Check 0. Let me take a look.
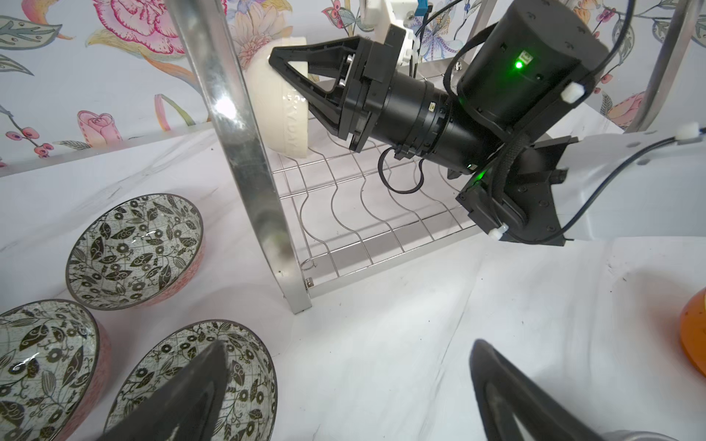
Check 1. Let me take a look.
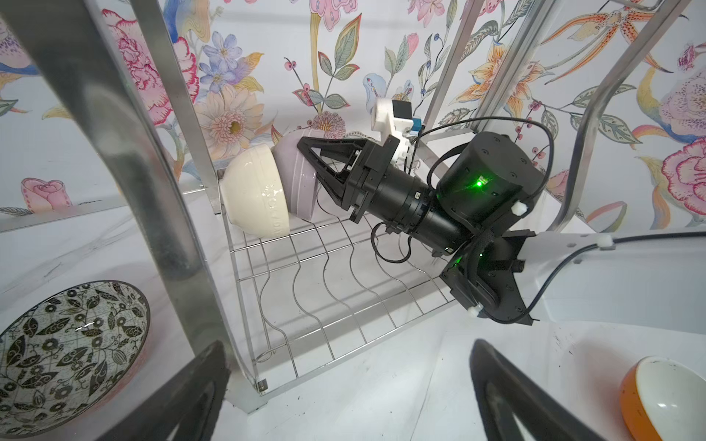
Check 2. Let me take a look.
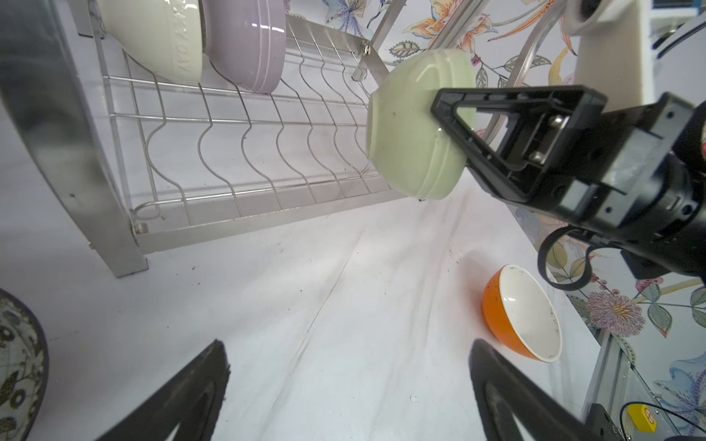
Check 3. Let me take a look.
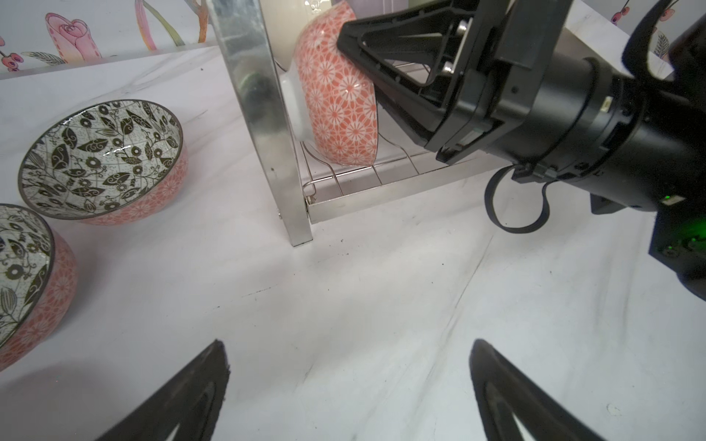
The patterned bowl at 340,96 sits 5.4 inches from the gripper's fingertips.
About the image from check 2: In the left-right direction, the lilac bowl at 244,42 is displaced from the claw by 3.7 inches left.
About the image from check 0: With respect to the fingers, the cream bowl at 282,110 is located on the left.
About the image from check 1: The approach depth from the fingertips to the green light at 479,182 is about 5.0 inches.
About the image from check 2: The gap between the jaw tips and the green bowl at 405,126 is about 5.7 inches.
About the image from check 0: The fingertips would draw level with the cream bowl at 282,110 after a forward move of 7.4 inches.
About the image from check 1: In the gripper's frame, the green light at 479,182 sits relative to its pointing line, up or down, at 0.7 inches up.
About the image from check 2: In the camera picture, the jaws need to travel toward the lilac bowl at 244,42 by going up.
